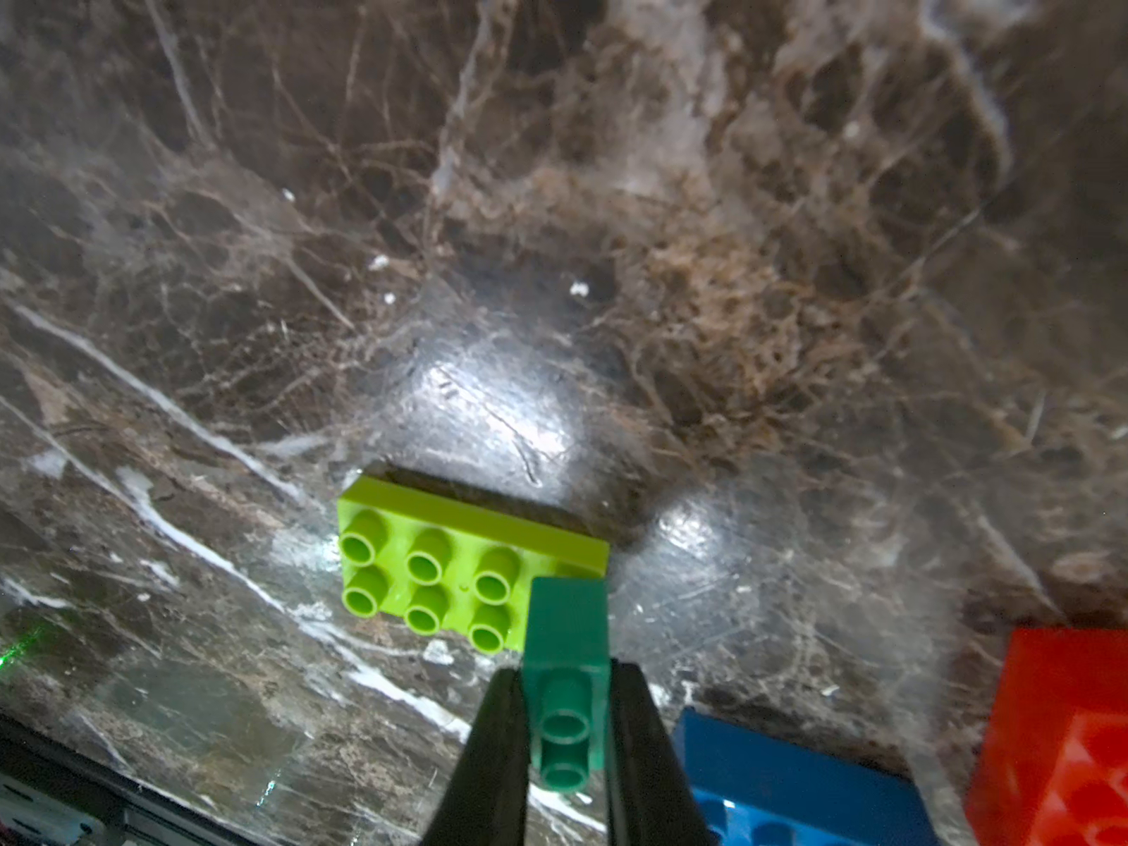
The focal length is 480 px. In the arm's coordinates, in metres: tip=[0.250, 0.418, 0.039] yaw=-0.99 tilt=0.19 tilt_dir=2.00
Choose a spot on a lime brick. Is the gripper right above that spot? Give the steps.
Lime brick: at (449, 558)
Where the gripper would land: (569, 692)
Offset right in the image ≈ -0.031 m
Offset up in the image ≈ 0.013 m
Image right, in the arm's axes = (cos(yaw), sin(yaw)) = (cos(-0.99), sin(-0.99)) = (0.549, -0.836)
Image up, in the arm's axes = (-sin(yaw), cos(yaw)) = (0.836, 0.549)
Move = offset right · image right + offset up · image up = -0.031 · (0.549, -0.836) + 0.013 · (0.836, 0.549) = (-0.006, 0.033) m
New position = tip + move = (0.250, 0.418) + (-0.006, 0.033) = (0.244, 0.451) m
Length of the move = √((-0.006)² + 0.033²) = 0.034 m
Lined up (within 0.02 m)? 0.034 ≥ 0.02, so no
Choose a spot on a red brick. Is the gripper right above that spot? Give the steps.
Red brick: at (1110, 734)
Where the gripper would land: (569, 692)
Offset right in the image ≈ 0.099 m
Offset up in the image ≈ 0.001 m
Image right, in the arm's axes = (cos(yaw), sin(yaw)) = (cos(-0.99), sin(-0.99)) = (0.549, -0.836)
Image up, in the arm's axes = (-sin(yaw), cos(yaw)) = (0.836, 0.549)
Move = offset right · image right + offset up · image up = 0.099 · (0.549, -0.836) + 0.001 · (0.836, 0.549) = (0.055, -0.082) m
New position = tip + move = (0.250, 0.418) + (0.055, -0.082) = (0.305, 0.336) m
Length of the move = √(0.055² + (-0.082)²) = 0.099 m
Lined up (within 0.02 m)? 0.099 ≥ 0.02, so no
